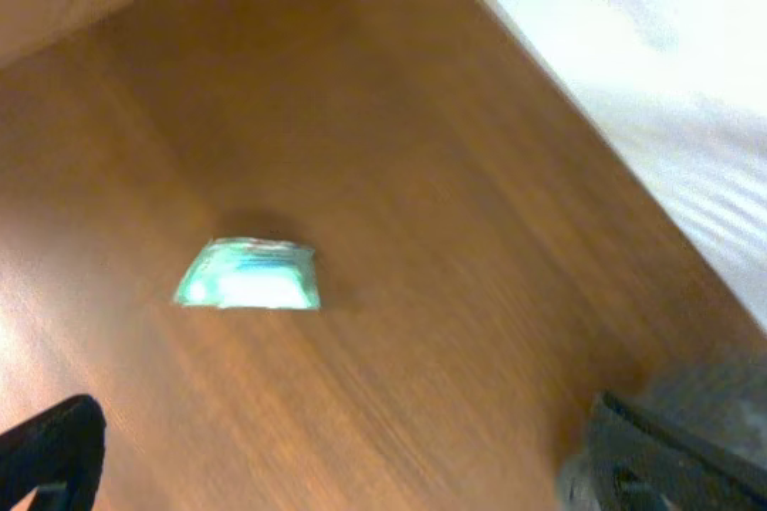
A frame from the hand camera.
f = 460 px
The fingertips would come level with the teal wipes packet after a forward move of 11.7 in.
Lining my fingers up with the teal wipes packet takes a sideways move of 4.0 in to the left.
